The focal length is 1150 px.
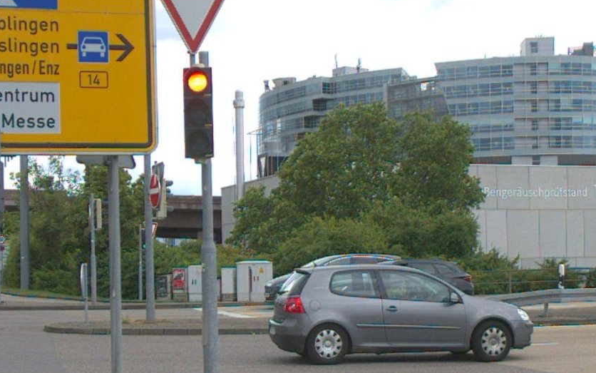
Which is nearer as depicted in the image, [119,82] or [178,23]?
[119,82]

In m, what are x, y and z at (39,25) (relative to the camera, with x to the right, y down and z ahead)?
(-2.47, -1.46, 11.07)

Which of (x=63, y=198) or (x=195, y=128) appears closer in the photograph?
(x=195, y=128)

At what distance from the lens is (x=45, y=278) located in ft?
206

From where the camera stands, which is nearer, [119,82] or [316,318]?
[119,82]

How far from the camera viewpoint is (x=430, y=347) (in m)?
17.5

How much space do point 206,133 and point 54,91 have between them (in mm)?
1612

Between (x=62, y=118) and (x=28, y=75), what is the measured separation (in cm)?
50

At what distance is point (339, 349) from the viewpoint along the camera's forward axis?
17238 millimetres

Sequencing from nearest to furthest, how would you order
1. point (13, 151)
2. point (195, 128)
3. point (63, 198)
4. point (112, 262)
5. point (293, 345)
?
point (13, 151)
point (195, 128)
point (293, 345)
point (112, 262)
point (63, 198)

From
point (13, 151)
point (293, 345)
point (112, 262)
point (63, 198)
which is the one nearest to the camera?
point (13, 151)

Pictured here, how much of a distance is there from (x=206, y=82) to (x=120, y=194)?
46536mm

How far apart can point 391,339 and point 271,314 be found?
1876 millimetres

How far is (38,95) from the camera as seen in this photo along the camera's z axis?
11.0 metres

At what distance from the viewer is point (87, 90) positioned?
11073 millimetres

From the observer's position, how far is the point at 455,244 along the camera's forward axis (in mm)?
54013

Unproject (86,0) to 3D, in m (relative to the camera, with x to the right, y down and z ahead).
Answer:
(-2.03, -1.70, 11.17)

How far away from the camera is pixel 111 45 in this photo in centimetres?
1122

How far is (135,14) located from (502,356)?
9544mm

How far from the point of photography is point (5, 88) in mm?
10878

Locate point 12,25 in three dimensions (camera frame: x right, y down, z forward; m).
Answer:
(-2.71, -1.45, 10.98)

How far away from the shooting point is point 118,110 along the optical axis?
11.2 metres

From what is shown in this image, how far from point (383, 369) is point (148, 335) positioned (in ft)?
28.6
